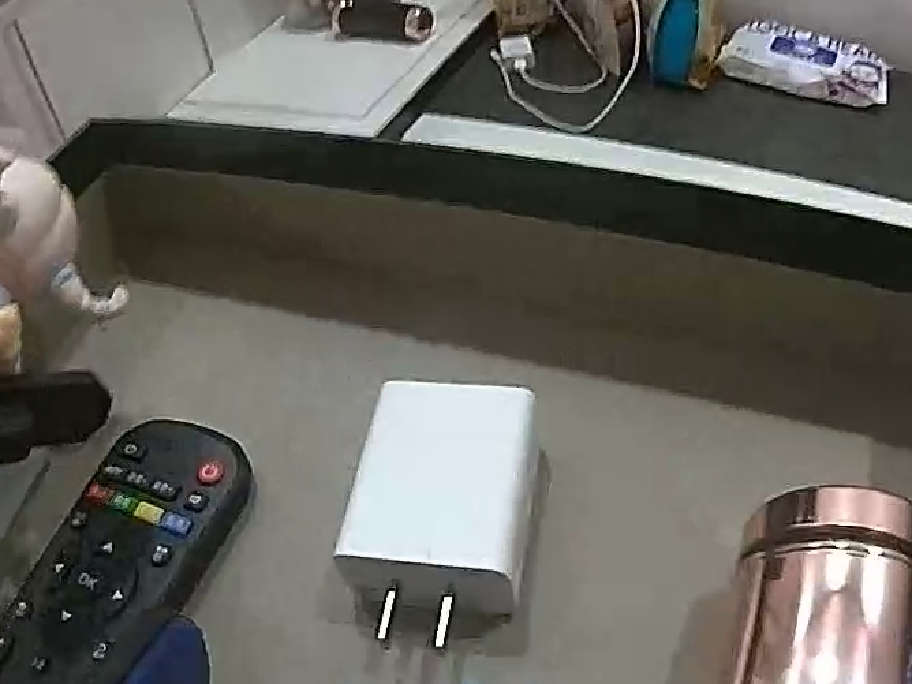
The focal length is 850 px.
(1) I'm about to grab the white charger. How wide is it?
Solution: 4.1 cm
